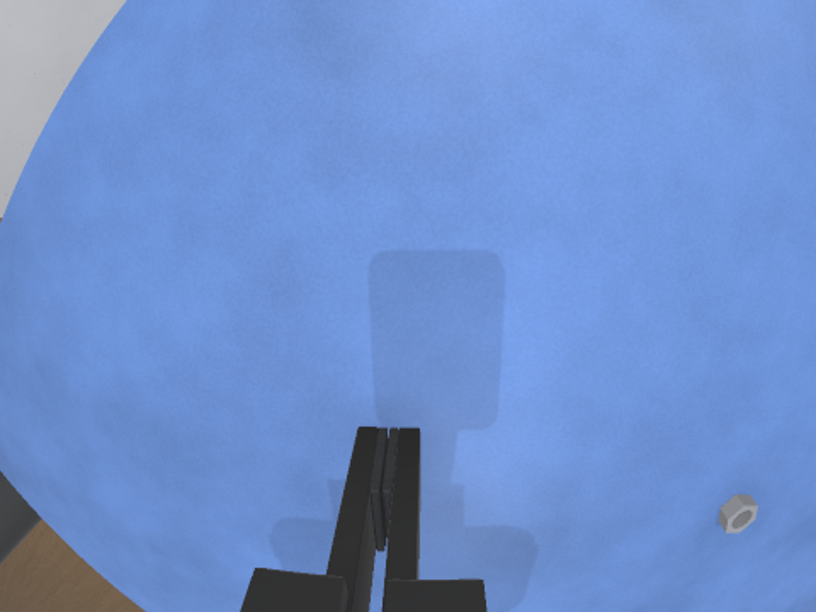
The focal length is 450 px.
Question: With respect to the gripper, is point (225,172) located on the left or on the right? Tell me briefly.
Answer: Left, I think.

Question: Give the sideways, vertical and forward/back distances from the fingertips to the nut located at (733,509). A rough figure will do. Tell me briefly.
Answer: Roughly 11 centimeters right, 3 centimeters down and 1 centimeter back.

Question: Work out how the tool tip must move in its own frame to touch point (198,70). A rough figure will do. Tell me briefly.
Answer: I'd say 5 centimeters left, 10 centimeters up and 1 centimeter forward.

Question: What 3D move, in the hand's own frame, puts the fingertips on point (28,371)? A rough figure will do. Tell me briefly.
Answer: Head 14 centimeters left, 2 centimeters up and 1 centimeter forward.

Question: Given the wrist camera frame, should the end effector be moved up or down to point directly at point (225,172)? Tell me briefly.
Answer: Should be up.

